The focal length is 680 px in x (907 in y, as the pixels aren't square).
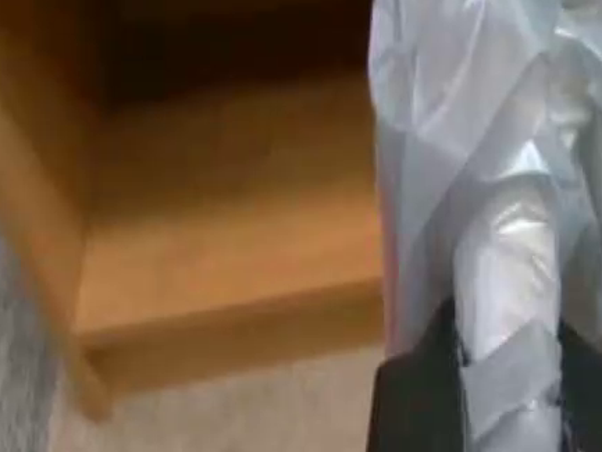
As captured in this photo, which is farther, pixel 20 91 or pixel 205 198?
pixel 205 198

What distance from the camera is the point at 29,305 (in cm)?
60.0

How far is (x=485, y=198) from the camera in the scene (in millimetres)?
118

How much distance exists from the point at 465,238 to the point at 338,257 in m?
0.37

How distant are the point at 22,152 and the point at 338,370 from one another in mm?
228

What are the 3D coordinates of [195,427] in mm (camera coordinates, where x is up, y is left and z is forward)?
(-109, 74, 501)

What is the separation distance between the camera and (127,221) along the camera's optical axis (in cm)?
53.3

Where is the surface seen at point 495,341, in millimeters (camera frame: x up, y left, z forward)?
(-14, -32, 108)

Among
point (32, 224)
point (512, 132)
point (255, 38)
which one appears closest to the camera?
point (512, 132)

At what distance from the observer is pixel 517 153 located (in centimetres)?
11.8

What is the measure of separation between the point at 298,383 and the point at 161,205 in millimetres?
142

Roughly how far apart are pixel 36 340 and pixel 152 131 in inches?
6.02

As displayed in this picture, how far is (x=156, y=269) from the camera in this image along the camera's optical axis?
0.50 meters

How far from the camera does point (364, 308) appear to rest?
49.8cm

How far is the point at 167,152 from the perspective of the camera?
22.68 inches

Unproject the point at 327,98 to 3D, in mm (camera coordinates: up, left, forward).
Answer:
(80, -25, 594)

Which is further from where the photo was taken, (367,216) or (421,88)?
(367,216)

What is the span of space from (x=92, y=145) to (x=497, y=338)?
501mm

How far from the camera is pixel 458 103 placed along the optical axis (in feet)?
0.40

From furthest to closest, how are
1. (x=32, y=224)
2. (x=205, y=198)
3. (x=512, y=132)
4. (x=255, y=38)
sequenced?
(x=255, y=38) → (x=205, y=198) → (x=32, y=224) → (x=512, y=132)

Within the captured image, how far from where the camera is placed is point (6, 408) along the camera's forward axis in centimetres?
54.2

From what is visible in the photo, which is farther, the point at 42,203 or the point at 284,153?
the point at 284,153
